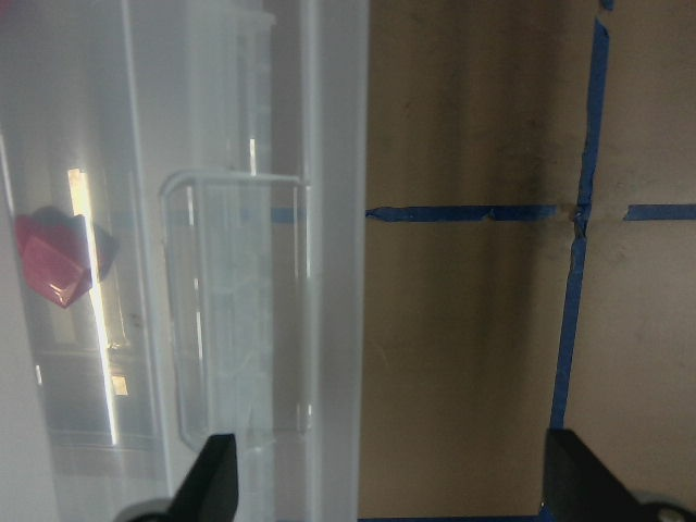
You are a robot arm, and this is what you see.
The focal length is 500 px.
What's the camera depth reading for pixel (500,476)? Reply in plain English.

Close to 14.7 in.

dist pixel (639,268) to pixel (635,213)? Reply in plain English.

approx 1.5 in

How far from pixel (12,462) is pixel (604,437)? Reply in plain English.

About 16.1 in.

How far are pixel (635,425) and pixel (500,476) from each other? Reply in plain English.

Roughly 4.1 in.

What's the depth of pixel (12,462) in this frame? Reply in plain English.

It's roughly 13.0 in from the lens.

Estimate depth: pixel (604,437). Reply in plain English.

I'd estimate 14.4 in.

